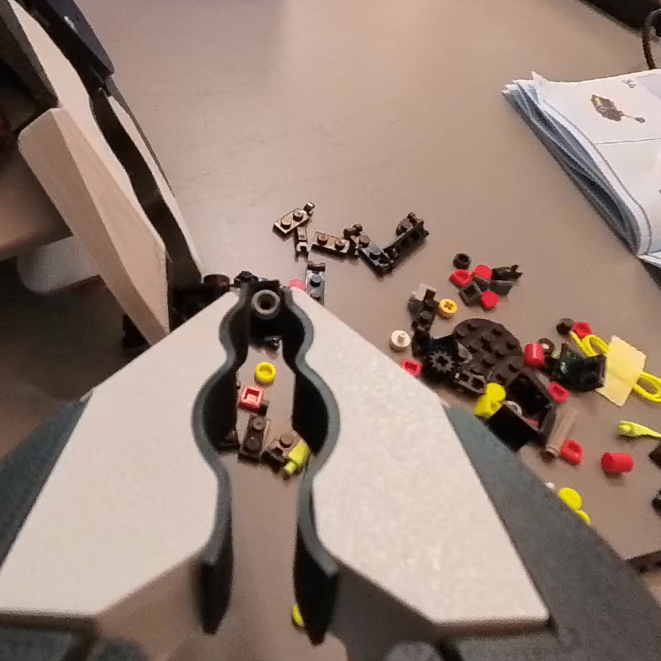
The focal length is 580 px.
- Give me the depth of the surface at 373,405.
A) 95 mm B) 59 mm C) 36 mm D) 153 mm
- A
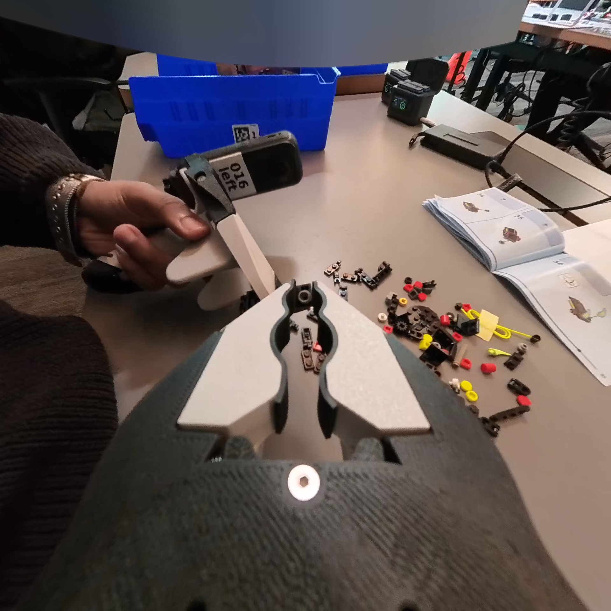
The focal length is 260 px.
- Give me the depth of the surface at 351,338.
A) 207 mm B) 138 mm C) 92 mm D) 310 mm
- C
